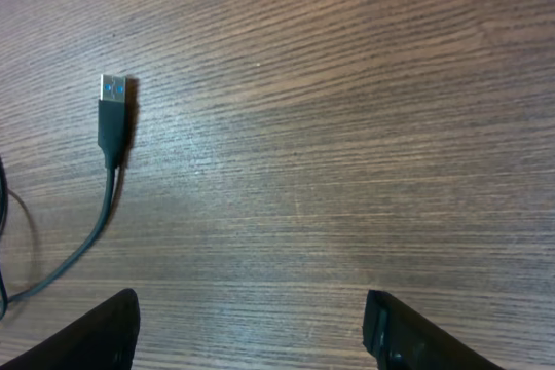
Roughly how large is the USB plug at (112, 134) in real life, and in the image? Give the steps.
Actual size ≈ 4.9 cm
Opposite edges: (112, 168), (114, 76)
Size in pixels = √((114 − 112)² + (168 − 76)²) = 92 px
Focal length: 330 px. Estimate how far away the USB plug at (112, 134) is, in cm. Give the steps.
Depth = focal length × actual size / size in pixels = 330 × 4.9 / 92 = 17.6 cm
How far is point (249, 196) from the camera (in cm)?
16.2
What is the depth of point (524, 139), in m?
0.120
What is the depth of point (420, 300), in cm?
14.1
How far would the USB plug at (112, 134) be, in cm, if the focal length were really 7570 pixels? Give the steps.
Depth = focal length × actual size / size in pixels = 7570 × 4.9 / 92 = 403.2 cm
